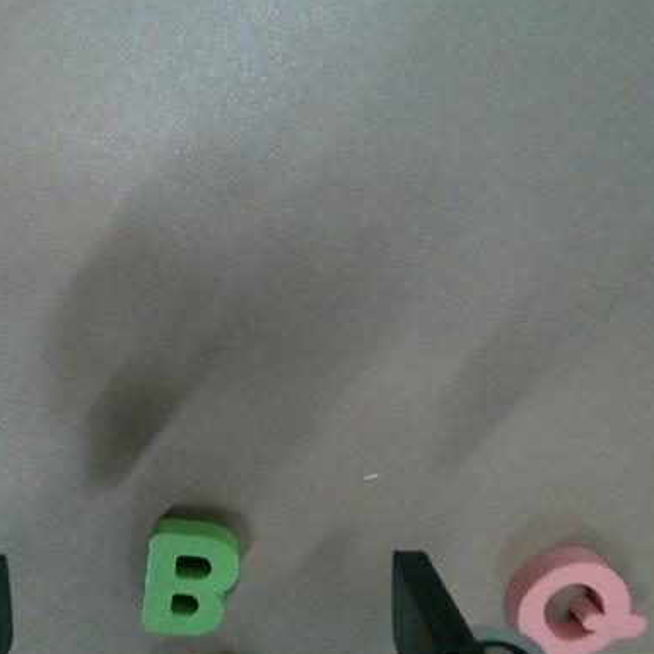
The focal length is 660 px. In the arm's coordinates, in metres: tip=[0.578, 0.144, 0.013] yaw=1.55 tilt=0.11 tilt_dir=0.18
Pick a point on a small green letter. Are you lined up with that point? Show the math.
Small green letter: at (193, 566)
Spot straight below the gripper: (203, 533)
Offset right in the image ≈ -0.004 m
Offset up in the image ≈ -0.013 m
Image right, in the arm's axes = (cos(yaw), sin(yaw)) = (cos(1.55), sin(1.55)) = (0.021, 1.000)
Image up, in the arm's axes = (-sin(yaw), cos(yaw)) = (-1.000, 0.021)
Move = offset right × image right + offset up × image up = -0.004 × (0.021, 1.000) + (-0.013) × (-1.000, 0.021) = (0.013, -0.004) m
Target = tip + move = (0.578, 0.144) + (0.013, -0.004) = (0.591, 0.140) m
Distance to move = √(0.013² + (-0.004)²) = 0.014 m
Lined up (within 0.02 m)? 0.014 < 0.02, so yes
